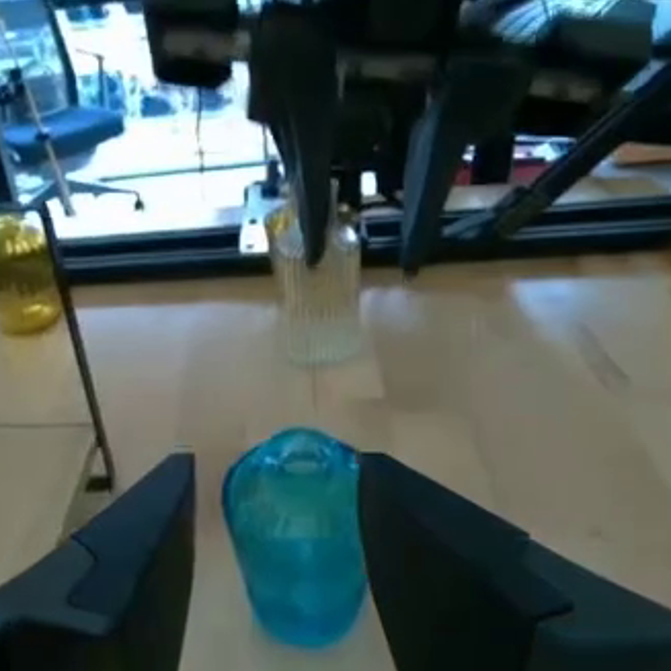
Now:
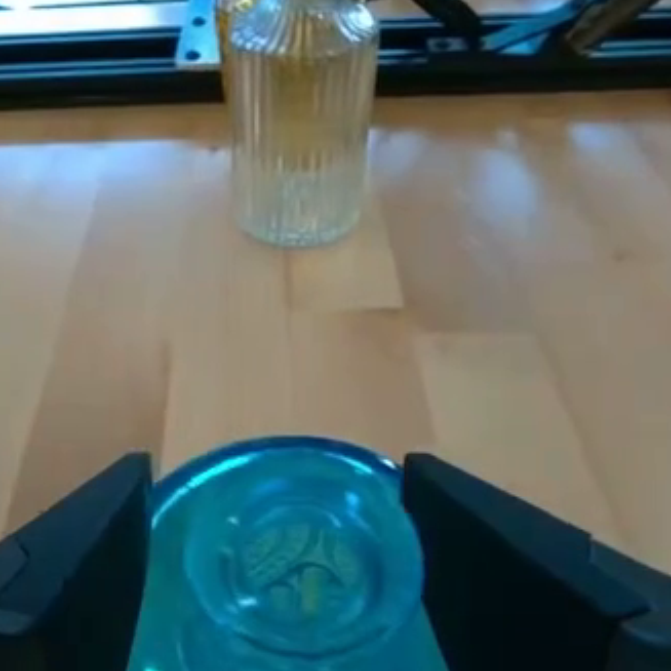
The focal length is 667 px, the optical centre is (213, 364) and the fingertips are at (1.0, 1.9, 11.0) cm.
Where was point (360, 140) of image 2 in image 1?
[355, 304]
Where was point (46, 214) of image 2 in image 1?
[159, 349]
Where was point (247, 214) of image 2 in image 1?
[288, 347]
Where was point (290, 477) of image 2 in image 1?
[301, 439]
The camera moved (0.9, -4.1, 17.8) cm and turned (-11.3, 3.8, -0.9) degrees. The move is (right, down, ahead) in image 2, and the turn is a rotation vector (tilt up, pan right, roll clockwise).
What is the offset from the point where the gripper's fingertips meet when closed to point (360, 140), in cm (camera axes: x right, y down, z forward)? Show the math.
Match in image 1: (355, 304)
Lens distortion: small
Corrected for the turn = (355, 304) rotated by (11.3, -3.8, 0.9) degrees = (316, 171)
Shift in x = 316 - 360 = -44 px
Pixels from centre = 316 - 213 = 103 px
Depth = (focal length * move right - pixels from centre * move ahead) / shift = (667 * 0.9 - 103 * 17.8) / (-44) = (600.3 - 1833.4) / (-44) = -1233.1 / (-44) = 28.0 cm
Right of the camera = (x - centre x) * depth / focal length = (360 - 213) * 28.0 / 667 = 6.2 cm
Down from the camera = (y - centre y) * depth / focal length = (140 - 364) * 28.0 / 667 = -9.4 cm
Offset = (right, down, depth) - fingertips = (6.2, -9.4, 28.0) - (1.0, 1.9, 11.0) = (5.2, -11.3, 17.0) cm
Is that point where the fingertips would close? no
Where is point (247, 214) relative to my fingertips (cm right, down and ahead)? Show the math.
Match in image 1: (288, 347)
Lens distortion: small
Corrected for the turn = (288, 347) rotated by (11.3, -3.8, 0.9) degrees = (246, 214)
Shift in x = 246 - 247 = -1 px, too small to triangulate
Depth ≈ 30.0 cm
Right of the camera = (x - centre x) * depth / focal length = (247 - 213) * 30.0 / 667 = 1.5 cm
Down from the camera = (y - centre y) * depth / focal length = (214 - 364) * 30.0 / 667 = -6.7 cm
Offset = (right, down, depth) - fingertips = (1.5, -6.7, 30.0) - (1.0, 1.9, 11.0) = (0.5, -8.6, 19.0) cm
Is that point where the fingertips would close? no
